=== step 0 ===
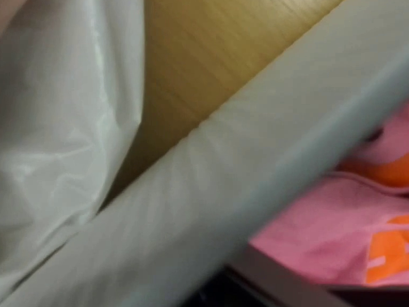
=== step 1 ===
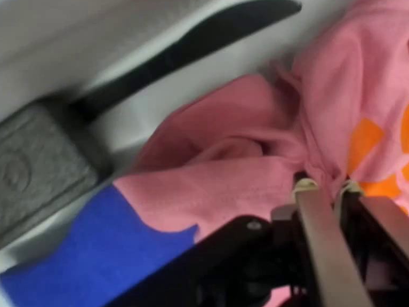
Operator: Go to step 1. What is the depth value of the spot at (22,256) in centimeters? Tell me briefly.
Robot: Measured from the camera, the spot at (22,256) is 26 centimeters away.
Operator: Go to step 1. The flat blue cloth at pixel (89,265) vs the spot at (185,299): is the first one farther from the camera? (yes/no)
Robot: Yes
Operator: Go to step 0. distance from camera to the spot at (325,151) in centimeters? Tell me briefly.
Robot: The depth of the spot at (325,151) is 7 centimeters.
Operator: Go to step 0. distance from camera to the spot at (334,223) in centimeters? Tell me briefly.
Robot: Looking through the camera, the spot at (334,223) is about 17 centimeters away.
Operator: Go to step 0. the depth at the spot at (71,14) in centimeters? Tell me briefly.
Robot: The spot at (71,14) lies at roughly 14 centimeters from the camera.
